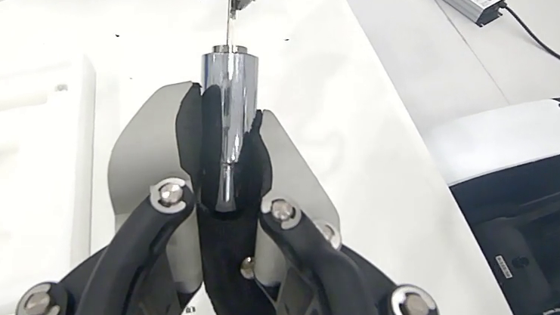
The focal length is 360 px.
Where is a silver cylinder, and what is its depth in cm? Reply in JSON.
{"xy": [229, 69], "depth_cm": 12.0}
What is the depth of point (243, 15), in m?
0.558
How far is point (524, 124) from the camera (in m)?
0.712
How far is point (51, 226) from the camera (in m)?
0.353
